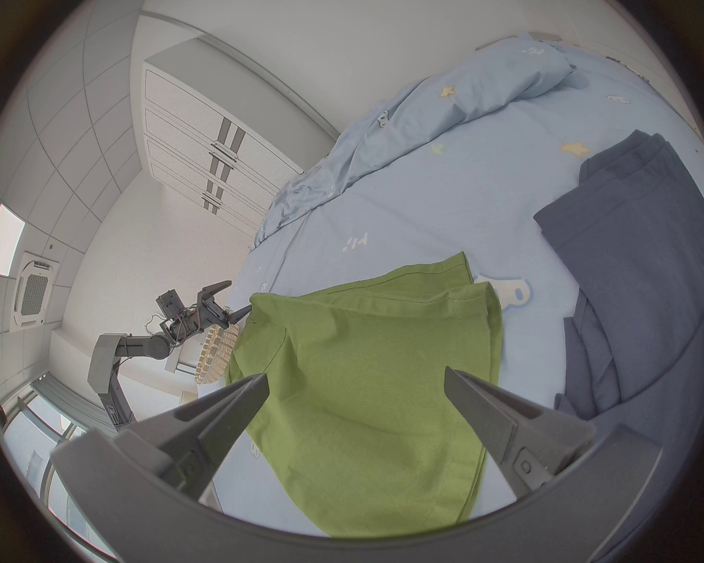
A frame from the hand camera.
Tell me how far into the scene the spot at pixel 437,158 sits, measured from the camera. 268 millimeters
Tell me how far into the scene the spot at pixel 443,185 sits, measured from the camera. 230 millimeters
Tell me how far into the scene the spot at pixel 191,190 sits, measured from the camera. 1564 millimeters
Tell me how far into the scene the spot at pixel 342,111 sits, measured from the camera. 1096 millimeters
Tell me how far into the scene the spot at pixel 510,287 sits, measured from the camera. 126 millimeters
Tell me how far into the scene the spot at pixel 462,151 sits, measured from the camera. 231 millimeters
how far away is the spot at pixel 349,442 from the camera in this shot 132 millimeters
